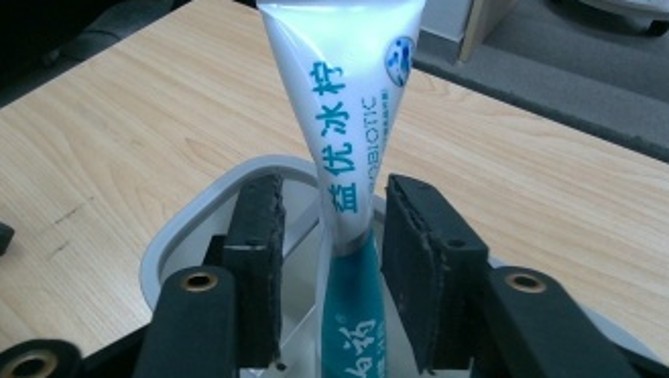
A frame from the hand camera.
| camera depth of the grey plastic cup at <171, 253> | 147 mm |
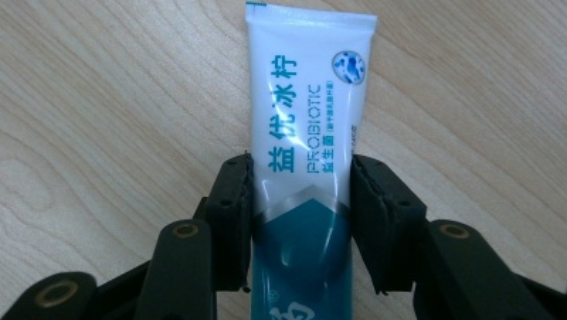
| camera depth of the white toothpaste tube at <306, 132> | 85 mm |
